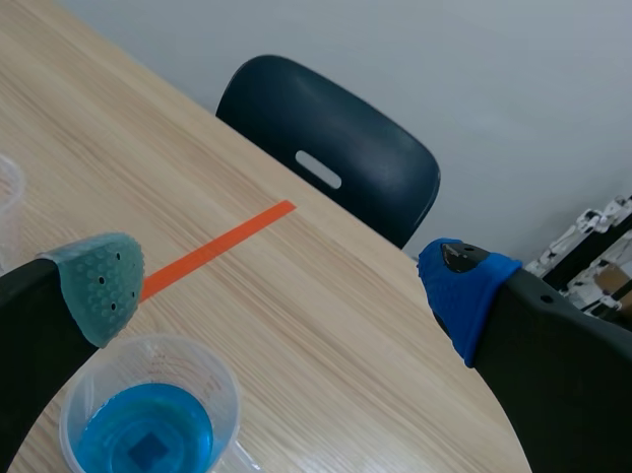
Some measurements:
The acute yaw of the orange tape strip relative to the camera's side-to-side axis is 55°.
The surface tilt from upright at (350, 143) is 27°.
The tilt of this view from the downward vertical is 51°.
